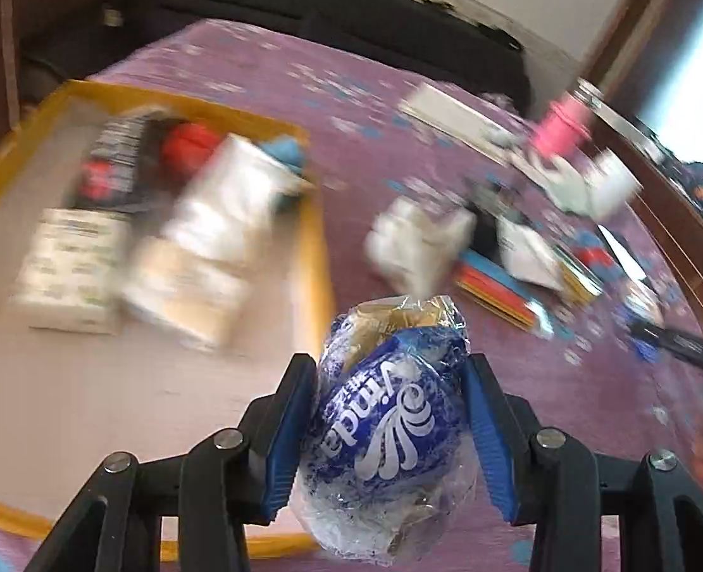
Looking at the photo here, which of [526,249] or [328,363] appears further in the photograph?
[526,249]

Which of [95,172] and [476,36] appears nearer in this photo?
[95,172]

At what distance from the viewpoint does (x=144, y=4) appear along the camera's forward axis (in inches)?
42.31

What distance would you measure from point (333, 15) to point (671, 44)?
1467 millimetres

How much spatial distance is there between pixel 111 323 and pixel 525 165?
23.62 inches

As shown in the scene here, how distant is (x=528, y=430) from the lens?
7.5 cm

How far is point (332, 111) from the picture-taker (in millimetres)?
465

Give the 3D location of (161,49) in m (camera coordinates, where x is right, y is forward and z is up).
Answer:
(-0.279, 0.426, 0.324)

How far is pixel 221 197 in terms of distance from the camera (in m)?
0.242

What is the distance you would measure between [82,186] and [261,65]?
0.395m

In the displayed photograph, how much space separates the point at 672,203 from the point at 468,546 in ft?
4.158

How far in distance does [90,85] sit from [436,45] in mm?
1515

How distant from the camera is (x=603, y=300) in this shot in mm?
398

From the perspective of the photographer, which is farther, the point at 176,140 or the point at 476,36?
the point at 476,36

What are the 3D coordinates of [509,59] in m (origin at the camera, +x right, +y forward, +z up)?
(0.699, 1.437, 1.024)

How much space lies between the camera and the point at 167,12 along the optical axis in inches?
44.04

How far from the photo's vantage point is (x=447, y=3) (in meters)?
1.396

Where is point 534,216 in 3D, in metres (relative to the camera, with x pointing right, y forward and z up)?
(0.244, 0.474, 0.091)

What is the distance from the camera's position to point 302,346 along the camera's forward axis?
0.223 metres

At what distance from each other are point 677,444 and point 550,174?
44.7 centimetres

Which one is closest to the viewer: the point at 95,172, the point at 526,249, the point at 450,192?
the point at 95,172

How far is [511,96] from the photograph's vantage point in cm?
150.5

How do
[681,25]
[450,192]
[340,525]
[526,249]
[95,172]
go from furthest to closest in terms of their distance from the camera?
1. [681,25]
2. [450,192]
3. [526,249]
4. [95,172]
5. [340,525]
